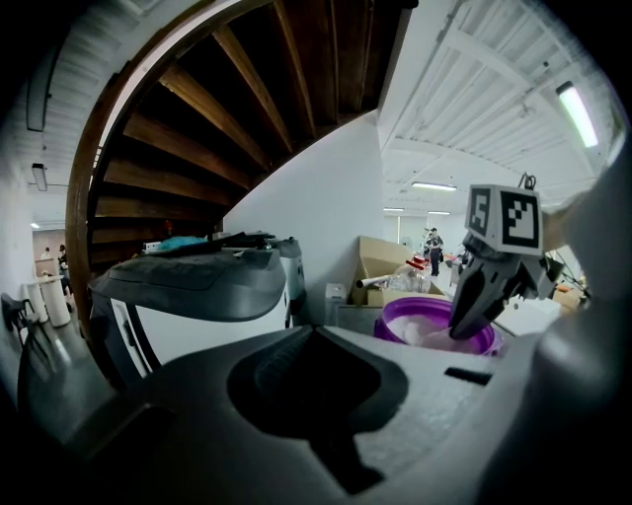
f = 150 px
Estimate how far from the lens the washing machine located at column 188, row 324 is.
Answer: 19.7cm.
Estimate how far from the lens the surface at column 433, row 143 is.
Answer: 162.1cm.
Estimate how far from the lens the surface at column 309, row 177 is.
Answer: 131.7cm.
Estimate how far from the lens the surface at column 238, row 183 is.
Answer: 116.9cm.
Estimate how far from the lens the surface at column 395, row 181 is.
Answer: 328.1cm.
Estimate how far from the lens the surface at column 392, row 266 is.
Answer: 118.2cm.
